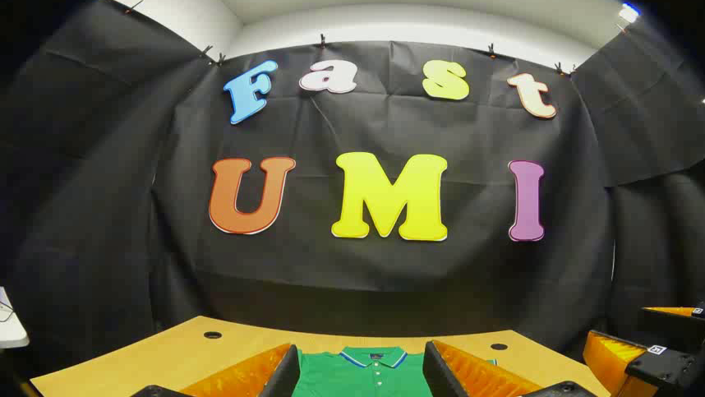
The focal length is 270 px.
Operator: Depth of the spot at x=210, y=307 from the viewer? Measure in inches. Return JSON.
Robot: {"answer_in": 27.4}
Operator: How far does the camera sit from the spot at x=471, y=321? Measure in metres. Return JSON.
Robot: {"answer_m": 0.658}
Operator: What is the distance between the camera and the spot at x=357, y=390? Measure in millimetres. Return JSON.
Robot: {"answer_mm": 351}
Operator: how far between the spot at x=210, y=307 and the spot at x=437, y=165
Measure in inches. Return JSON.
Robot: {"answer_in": 35.0}
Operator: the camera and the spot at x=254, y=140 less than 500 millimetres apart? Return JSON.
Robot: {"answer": false}
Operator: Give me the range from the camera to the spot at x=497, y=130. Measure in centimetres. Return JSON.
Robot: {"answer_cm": 79.6}
